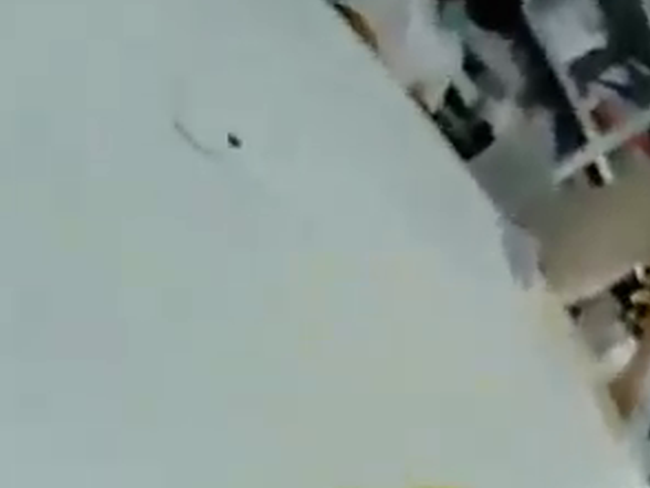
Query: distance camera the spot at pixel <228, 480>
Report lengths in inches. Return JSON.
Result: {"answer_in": 5.2}
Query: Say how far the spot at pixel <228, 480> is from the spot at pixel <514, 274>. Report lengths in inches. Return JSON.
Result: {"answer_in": 29.1}
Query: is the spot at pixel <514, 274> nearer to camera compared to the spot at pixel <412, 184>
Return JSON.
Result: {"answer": false}
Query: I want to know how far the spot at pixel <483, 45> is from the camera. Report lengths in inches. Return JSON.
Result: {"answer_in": 94.2}
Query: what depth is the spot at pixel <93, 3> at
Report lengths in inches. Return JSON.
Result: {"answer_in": 8.1}
